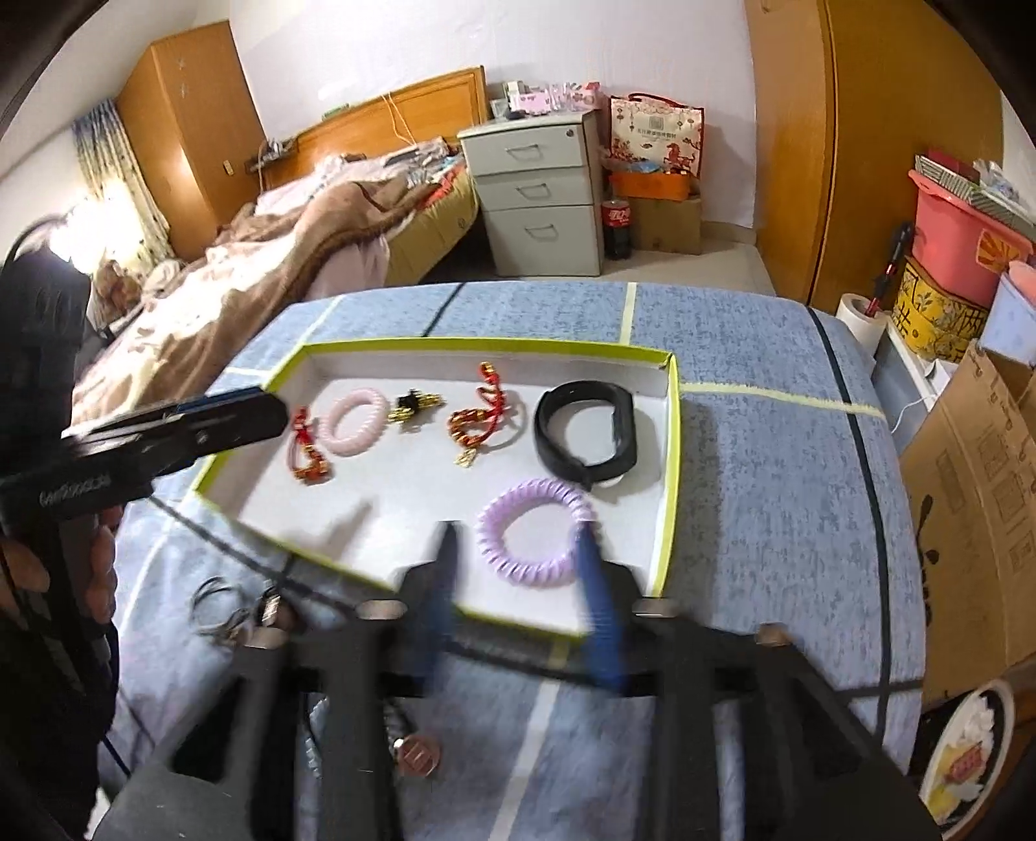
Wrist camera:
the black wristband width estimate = 50 mm.
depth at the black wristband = 193 mm.
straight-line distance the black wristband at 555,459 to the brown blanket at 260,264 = 1153 mm.
